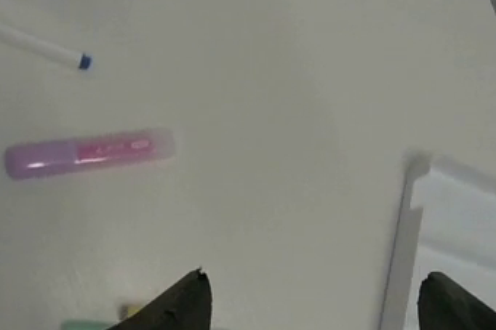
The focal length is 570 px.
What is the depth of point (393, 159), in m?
0.552
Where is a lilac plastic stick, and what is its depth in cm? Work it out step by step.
Position in the image: (28, 160)
Endpoints: (4, 164), (173, 143)
Apparent span = √((173 − 4)² + (164 − 143)²) = 170 px
Physical span ≈ 11.9 cm
Depth = focal length × physical span ÷ apparent span = 570 × 11.9 ÷ 170 = 39.9 cm
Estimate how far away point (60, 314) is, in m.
0.398
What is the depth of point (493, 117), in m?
0.625
